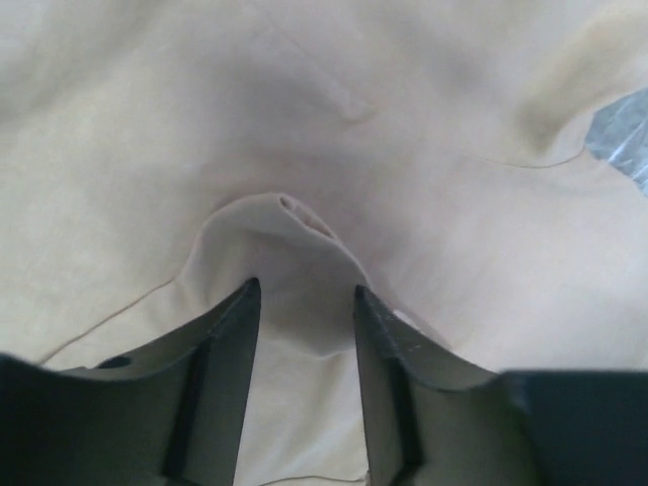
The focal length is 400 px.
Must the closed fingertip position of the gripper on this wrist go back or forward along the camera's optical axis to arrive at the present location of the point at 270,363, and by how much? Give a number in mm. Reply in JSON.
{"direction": "forward", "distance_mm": 43}

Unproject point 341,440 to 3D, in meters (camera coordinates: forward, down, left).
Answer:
(0.236, 0.117, -0.011)

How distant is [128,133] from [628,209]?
0.254 meters

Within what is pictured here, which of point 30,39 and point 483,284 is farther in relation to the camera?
point 483,284

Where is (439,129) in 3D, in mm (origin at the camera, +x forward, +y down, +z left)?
(164, -48, -49)

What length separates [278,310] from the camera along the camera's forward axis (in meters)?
0.162

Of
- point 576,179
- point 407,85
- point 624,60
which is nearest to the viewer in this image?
point 407,85

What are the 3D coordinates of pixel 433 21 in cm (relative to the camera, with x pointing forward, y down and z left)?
(14.4, -8.2, -4.1)

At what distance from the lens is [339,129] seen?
151 millimetres

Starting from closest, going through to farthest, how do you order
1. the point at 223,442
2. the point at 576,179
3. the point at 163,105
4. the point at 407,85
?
the point at 223,442 < the point at 163,105 < the point at 407,85 < the point at 576,179

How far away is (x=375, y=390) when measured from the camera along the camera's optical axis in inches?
4.05

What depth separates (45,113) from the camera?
0.398 feet

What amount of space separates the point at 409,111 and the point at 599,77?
9.5 cm

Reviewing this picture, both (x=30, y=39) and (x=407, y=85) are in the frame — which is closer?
(x=30, y=39)

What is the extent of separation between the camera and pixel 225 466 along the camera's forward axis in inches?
4.24

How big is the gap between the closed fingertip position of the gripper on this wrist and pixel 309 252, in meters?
0.016

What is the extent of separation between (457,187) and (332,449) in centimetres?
16.8

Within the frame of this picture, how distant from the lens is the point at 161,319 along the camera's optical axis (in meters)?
0.165

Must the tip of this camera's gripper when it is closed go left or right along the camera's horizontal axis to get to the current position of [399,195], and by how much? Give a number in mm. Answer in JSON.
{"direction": "right", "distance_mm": 39}

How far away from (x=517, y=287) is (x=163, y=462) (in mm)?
206

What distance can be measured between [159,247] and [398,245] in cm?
10.3

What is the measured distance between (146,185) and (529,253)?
0.623ft

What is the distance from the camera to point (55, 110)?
0.399 feet

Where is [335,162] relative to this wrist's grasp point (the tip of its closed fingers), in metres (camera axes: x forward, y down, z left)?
(0.008, -0.050, -0.011)

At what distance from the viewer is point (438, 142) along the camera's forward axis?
6.55 inches

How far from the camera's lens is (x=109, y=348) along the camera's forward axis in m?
0.163

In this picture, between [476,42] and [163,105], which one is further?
[476,42]
